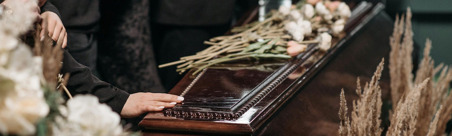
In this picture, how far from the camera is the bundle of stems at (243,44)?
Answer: Approximately 1.95 m.
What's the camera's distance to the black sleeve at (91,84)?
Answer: Approximately 1.38 m.
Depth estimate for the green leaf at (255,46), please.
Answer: Approximately 1.83 m.
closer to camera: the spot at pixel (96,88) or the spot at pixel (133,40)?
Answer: The spot at pixel (96,88).
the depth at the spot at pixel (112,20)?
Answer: Approximately 2.15 m.
